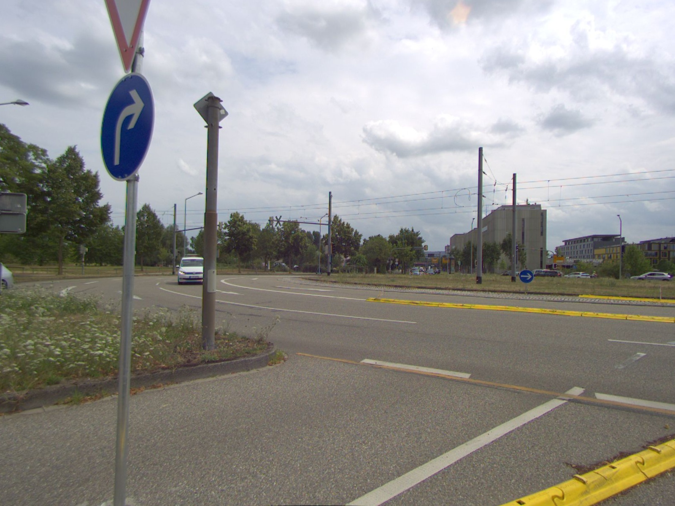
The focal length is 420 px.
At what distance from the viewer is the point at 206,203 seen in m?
6.15

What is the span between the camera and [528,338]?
7.78 metres

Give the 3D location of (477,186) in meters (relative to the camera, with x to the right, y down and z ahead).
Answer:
(9.25, -4.22, 28.02)

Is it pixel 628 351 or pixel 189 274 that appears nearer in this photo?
pixel 628 351

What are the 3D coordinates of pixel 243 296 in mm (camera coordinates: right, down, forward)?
(-3317, 1462, 14455)

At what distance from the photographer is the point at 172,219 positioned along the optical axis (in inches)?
2025

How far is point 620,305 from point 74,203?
37218 mm

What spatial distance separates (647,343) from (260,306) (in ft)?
28.4

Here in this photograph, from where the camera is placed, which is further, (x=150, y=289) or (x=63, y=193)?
(x=63, y=193)

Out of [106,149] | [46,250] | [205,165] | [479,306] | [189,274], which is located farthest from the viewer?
[46,250]

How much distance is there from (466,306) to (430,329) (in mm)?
4340

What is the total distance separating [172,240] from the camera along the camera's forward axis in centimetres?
5142

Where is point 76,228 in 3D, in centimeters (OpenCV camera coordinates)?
(-2431, -216, 3755)

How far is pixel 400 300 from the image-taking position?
13.7m

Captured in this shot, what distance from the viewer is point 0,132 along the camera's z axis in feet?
110

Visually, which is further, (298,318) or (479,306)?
(479,306)

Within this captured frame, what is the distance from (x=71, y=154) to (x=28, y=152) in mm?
3459

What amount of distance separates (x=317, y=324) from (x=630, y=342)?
578cm

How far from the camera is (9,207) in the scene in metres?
10.3

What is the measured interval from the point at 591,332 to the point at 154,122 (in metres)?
8.91

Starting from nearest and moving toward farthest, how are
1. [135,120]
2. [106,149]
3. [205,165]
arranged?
[135,120], [106,149], [205,165]

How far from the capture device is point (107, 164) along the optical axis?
7.67 feet

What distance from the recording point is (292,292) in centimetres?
1595
